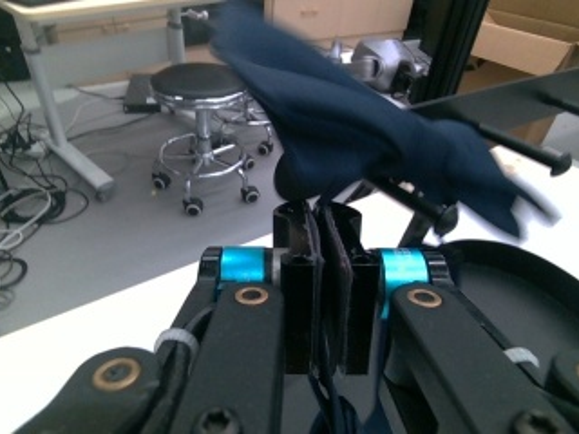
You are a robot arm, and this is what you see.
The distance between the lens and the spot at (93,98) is 205.0 centimetres.
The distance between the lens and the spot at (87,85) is 217.4 centimetres.
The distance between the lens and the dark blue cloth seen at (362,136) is 10.5 centimetres.
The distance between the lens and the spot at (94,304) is 30.9 centimetres.
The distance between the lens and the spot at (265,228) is 136.5 centimetres.
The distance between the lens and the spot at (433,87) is 132.4 centimetres.
